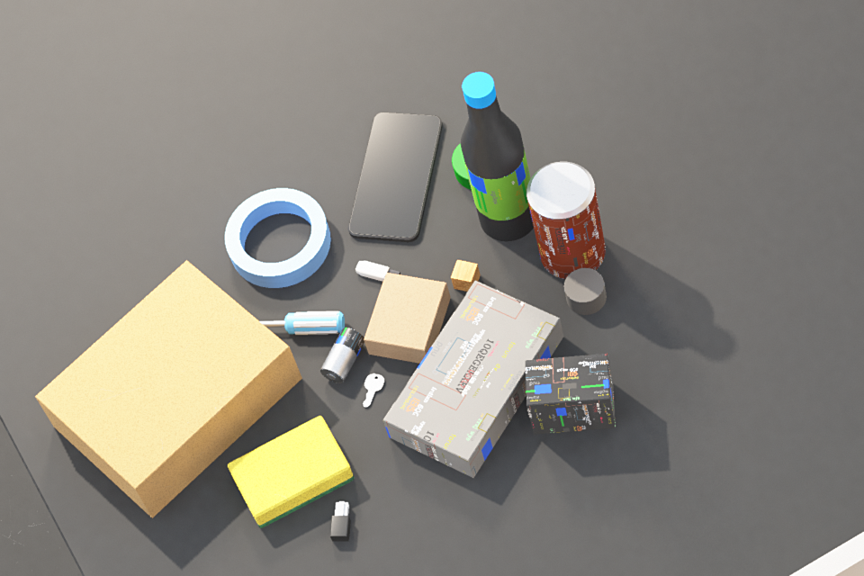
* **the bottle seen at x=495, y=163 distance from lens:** 2.34 m
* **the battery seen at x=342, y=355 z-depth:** 2.39 m
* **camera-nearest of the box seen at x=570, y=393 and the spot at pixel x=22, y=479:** the box seen at x=570, y=393
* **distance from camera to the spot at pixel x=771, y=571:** 2.23 m
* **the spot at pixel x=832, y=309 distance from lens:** 2.36 m
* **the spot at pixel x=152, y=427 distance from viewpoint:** 2.33 m
